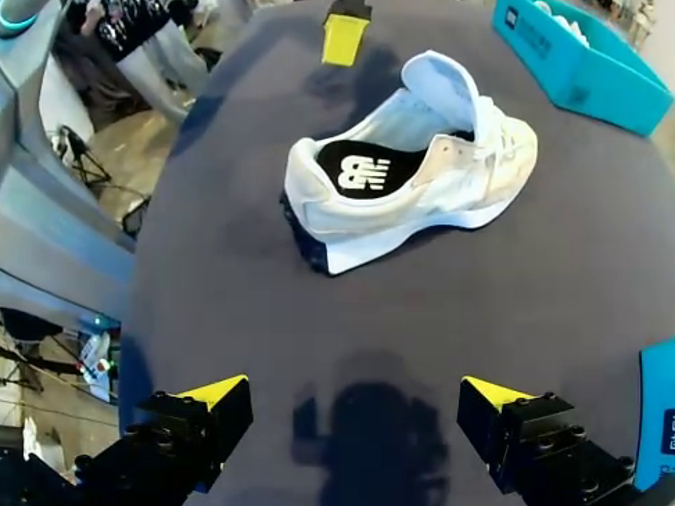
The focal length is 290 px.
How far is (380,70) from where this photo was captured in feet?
1.354

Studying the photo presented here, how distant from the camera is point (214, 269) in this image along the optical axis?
0.987 ft

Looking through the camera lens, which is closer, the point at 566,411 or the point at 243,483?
the point at 566,411

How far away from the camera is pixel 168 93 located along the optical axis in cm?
131.1

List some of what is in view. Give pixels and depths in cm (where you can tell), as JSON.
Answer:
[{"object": "tongue", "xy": [445, 78], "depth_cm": 18.2}, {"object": "dark insole", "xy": [358, 168], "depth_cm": 23.8}, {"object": "shoe", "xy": [406, 171]}]

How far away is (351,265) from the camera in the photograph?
273 mm

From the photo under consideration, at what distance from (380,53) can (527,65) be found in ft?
0.973

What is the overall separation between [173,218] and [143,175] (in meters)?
1.666

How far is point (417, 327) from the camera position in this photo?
0.817 ft

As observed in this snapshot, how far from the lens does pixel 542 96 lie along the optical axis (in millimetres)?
364

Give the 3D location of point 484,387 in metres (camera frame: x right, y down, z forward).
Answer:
(0.054, 0.049, 0.090)

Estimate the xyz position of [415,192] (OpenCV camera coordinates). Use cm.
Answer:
(5.7, -4.6, 20.7)

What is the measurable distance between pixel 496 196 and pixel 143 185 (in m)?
1.897

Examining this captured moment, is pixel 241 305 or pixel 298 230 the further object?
pixel 298 230

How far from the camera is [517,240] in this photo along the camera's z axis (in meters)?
0.268

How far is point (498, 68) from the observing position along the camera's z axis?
15.80 inches

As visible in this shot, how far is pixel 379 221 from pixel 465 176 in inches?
3.25

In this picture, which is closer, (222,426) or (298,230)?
(222,426)
